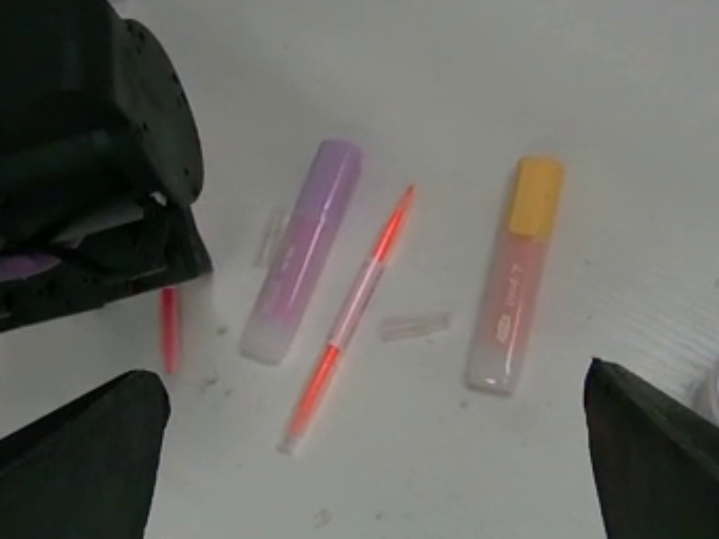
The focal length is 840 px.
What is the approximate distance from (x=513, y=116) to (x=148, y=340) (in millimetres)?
221

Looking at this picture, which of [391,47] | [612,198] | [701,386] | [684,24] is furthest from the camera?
[391,47]

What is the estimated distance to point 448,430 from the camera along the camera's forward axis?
0.38 meters

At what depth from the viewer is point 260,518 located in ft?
1.27

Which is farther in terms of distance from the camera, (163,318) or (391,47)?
(391,47)

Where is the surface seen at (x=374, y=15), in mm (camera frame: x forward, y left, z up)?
(478, -9, 145)

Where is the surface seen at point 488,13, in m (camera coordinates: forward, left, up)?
(0.460, -0.072, 0.142)

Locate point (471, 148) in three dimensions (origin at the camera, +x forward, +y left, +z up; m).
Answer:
(0.431, -0.058, 0.063)

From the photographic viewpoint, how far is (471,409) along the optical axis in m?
0.38

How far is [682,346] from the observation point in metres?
0.37

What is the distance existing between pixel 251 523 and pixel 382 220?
161mm

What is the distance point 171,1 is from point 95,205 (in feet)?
1.02

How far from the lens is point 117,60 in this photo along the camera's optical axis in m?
0.22

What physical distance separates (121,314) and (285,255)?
0.10 m

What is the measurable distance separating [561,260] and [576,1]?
15.3cm

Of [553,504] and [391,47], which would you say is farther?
[391,47]

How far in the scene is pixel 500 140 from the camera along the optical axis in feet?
1.41

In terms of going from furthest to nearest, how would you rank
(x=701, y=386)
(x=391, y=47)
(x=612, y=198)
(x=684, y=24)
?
1. (x=391, y=47)
2. (x=684, y=24)
3. (x=612, y=198)
4. (x=701, y=386)

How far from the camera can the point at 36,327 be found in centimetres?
45.3

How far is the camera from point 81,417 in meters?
0.12

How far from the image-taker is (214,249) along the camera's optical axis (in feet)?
1.46

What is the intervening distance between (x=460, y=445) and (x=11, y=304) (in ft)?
0.67
